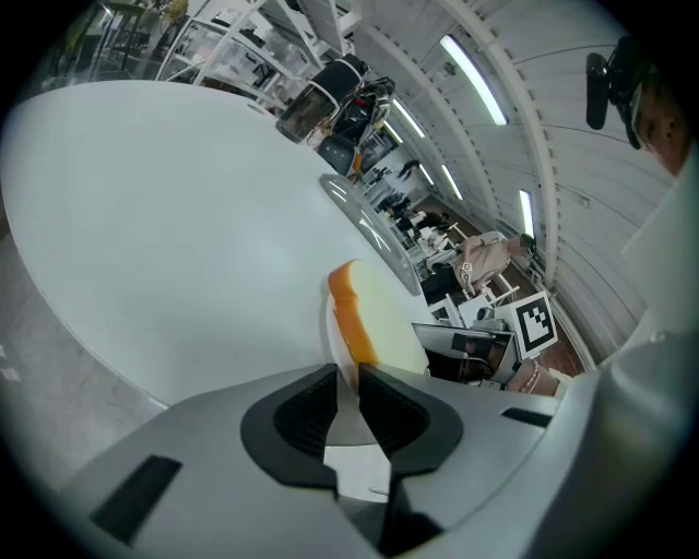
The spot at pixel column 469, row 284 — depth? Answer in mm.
1503 mm
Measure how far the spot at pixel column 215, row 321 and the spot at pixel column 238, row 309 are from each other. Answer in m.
0.016 m
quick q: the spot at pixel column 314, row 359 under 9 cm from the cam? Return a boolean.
False
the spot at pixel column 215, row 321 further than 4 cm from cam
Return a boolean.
True
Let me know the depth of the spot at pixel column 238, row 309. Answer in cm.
9.0 cm
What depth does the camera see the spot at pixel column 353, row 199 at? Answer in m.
0.419 m
